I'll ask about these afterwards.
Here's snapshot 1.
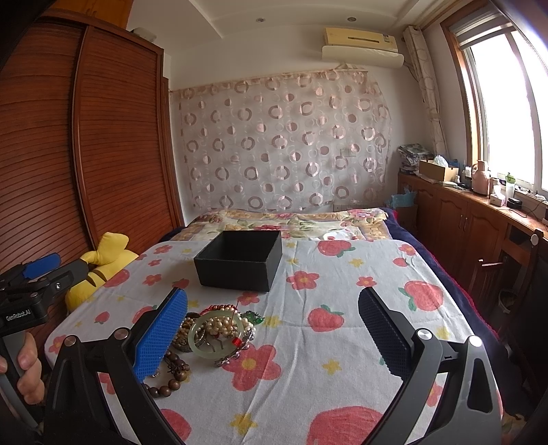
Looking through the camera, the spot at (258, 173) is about 214 centimeters away.
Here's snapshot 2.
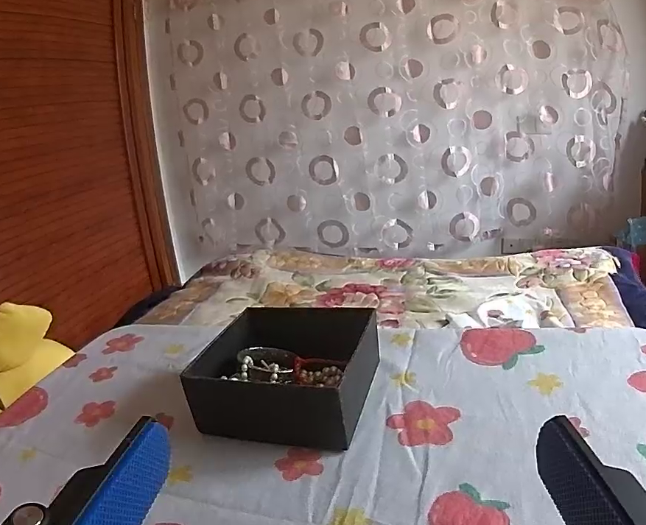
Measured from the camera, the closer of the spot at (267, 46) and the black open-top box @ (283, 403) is the black open-top box @ (283, 403).
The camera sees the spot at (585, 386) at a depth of 32 centimeters.
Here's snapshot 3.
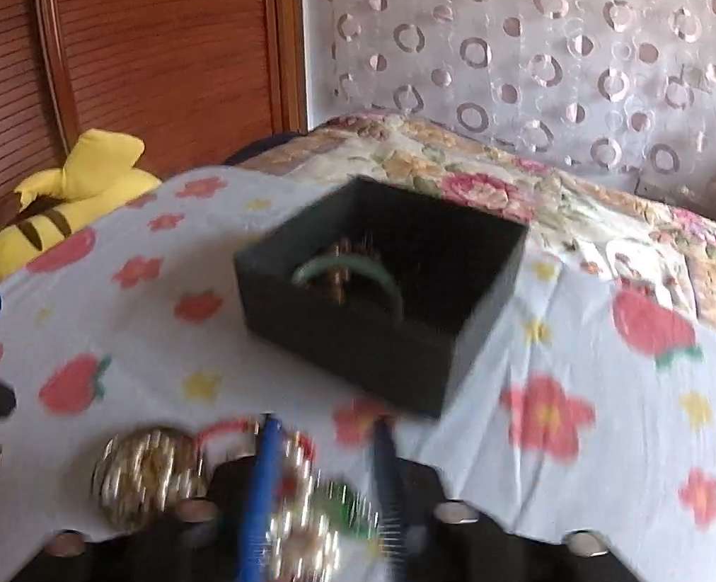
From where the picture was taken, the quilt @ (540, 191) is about 109 centimeters away.
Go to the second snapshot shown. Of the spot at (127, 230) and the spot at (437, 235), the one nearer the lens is the spot at (127, 230).
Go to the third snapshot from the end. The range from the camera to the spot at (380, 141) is 183 centimeters.
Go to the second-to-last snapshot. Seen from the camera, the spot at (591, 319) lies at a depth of 94 centimeters.
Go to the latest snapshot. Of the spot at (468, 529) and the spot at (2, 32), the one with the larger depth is the spot at (2, 32).
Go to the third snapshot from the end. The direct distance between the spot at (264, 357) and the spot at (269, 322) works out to 6 centimeters.
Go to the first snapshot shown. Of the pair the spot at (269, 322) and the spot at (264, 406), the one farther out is the spot at (269, 322).
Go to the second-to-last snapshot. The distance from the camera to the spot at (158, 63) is 217 centimeters.
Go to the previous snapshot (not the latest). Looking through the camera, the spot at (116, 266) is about 126 centimeters away.
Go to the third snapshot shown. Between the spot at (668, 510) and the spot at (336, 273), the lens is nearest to the spot at (668, 510).
